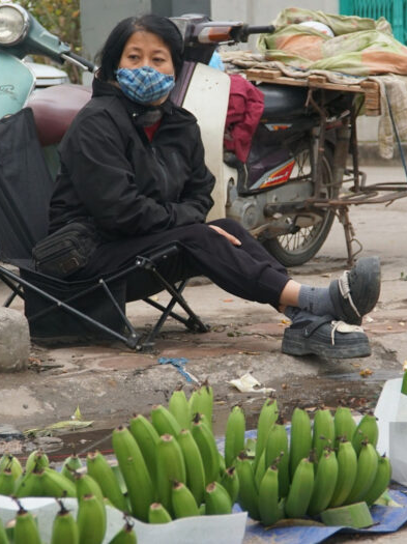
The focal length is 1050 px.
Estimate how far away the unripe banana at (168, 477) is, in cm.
240.2
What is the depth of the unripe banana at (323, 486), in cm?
254.5
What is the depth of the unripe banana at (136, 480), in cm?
243.4
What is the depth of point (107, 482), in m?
2.426
